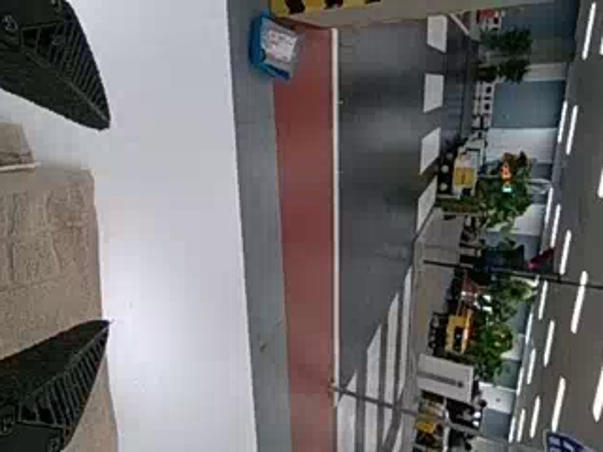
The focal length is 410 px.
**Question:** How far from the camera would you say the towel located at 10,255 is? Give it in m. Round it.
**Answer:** Close to 0.23 m.

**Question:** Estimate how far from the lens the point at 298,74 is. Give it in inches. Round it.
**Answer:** Approximately 92 in.

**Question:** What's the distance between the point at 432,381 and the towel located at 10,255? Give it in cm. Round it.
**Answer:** It comes to 785 cm.

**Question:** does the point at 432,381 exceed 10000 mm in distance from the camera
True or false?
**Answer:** false

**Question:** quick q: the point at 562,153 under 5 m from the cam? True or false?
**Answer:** false

